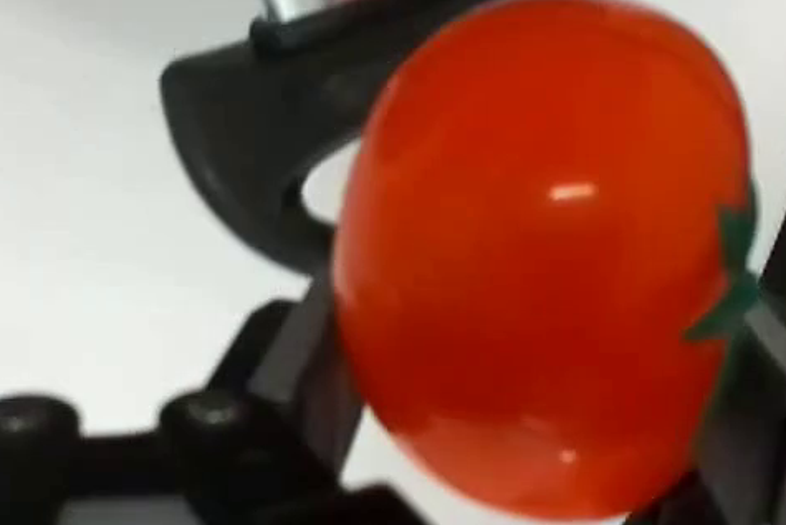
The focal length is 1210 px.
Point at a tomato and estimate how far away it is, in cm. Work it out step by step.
Position in the image: (545, 260)
Endpoints: (345, 202), (727, 297)
Size in the image = sqrt((727 - 345)^2 + (297 - 202)^2) = 394 px
Physical size: about 4.5 cm
Depth = focal length * physical size / size in the image = 1210 * 4.5 / 394 = 13.8 cm
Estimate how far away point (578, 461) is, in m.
0.142
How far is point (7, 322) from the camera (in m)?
0.368
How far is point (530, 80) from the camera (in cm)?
13.7
